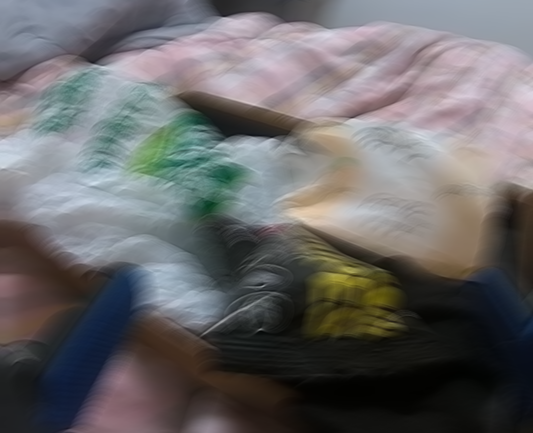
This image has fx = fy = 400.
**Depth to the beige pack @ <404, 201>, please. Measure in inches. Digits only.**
8.9

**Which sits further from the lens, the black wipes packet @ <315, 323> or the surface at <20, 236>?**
surface at <20, 236>

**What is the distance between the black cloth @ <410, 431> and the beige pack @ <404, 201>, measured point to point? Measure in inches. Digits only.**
5.9

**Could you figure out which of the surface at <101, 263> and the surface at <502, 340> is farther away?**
surface at <101, 263>

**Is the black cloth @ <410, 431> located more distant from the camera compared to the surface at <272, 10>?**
No.

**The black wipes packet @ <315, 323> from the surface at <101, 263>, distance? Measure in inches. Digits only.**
3.3

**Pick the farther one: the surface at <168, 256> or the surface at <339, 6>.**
surface at <339, 6>

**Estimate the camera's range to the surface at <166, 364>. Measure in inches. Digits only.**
6.5

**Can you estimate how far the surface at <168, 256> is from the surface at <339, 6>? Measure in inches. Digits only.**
84.9

